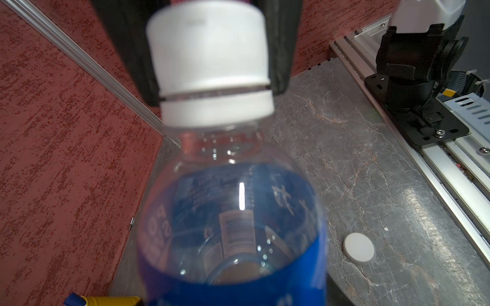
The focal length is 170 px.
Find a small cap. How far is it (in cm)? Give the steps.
Position in the image: (358, 244)
Endpoints: (349, 258), (368, 238)
Apparent span = sqrt((368 - 349)^2 + (258 - 238)^2) = 28 px
Physical span: about 4.0 cm
Distance from the camera = focal length * physical span / apparent span = 170 * 4.0 / 28 = 24.3 cm
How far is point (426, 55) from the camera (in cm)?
22.7
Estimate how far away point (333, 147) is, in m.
0.37
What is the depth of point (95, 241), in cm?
47.3
